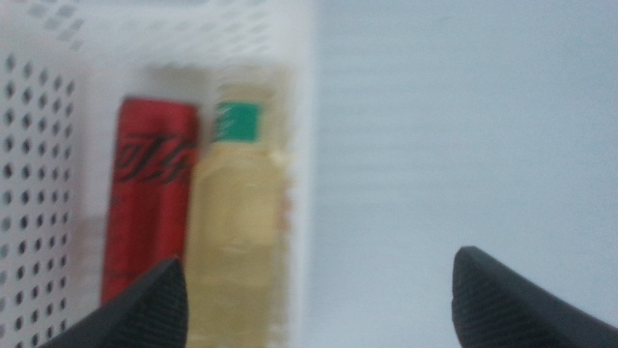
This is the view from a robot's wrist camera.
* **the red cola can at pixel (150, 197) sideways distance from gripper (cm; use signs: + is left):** +11
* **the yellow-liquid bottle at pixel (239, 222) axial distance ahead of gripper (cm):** 17
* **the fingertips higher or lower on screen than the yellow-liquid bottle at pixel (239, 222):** lower
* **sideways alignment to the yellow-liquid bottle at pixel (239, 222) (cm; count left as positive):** +5
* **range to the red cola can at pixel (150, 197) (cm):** 29
